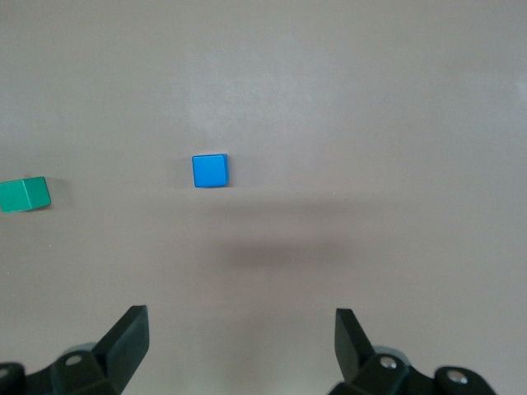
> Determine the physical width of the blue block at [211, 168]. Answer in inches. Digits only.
2.1
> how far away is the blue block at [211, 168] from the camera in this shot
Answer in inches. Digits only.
19.7
